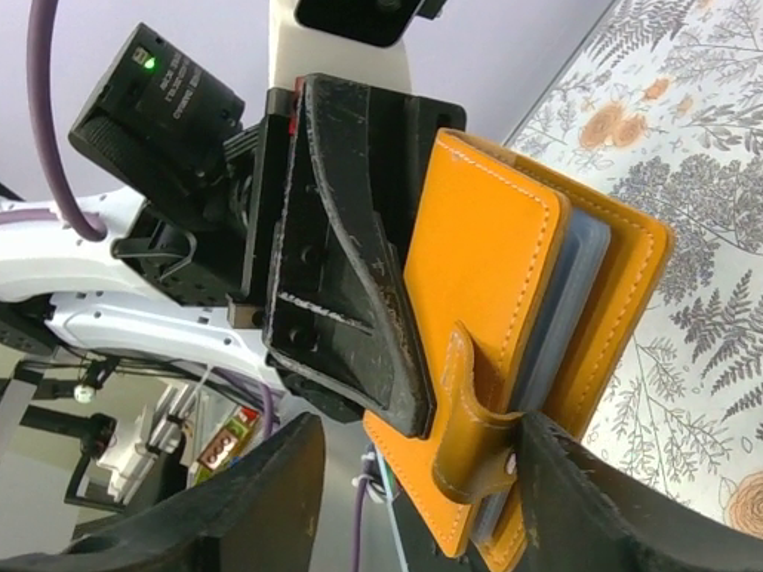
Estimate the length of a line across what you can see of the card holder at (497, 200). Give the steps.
Real size ≈ 10.2 cm
Edge pixels: (410, 493), (563, 176)
Size in the image = √((563 − 410)² + (493 − 176)²) = 352 px
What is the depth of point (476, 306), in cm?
16.2
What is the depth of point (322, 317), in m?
0.230
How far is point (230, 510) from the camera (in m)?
0.086
